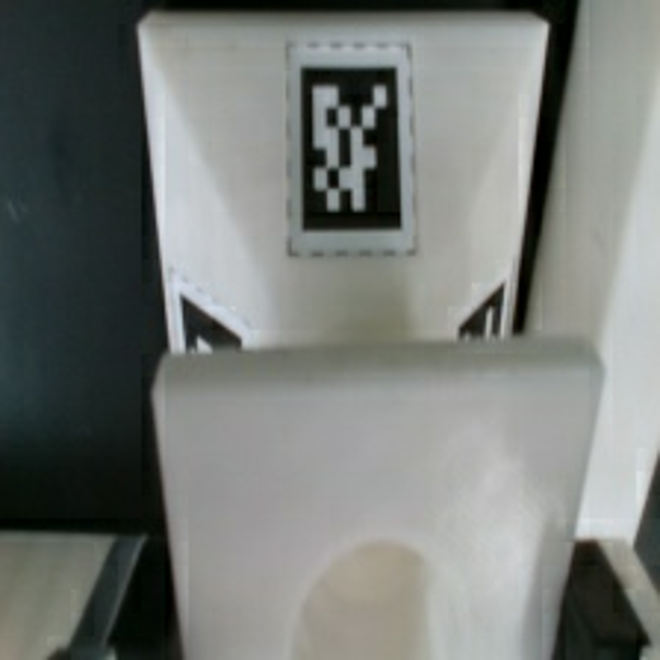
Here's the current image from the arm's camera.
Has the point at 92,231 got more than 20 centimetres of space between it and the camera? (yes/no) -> No
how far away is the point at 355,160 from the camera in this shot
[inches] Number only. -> 4.2
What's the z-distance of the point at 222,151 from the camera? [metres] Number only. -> 0.106
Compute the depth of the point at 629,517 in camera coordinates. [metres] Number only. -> 0.108
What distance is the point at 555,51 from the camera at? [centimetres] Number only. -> 11.0
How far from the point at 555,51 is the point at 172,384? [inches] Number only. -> 3.7
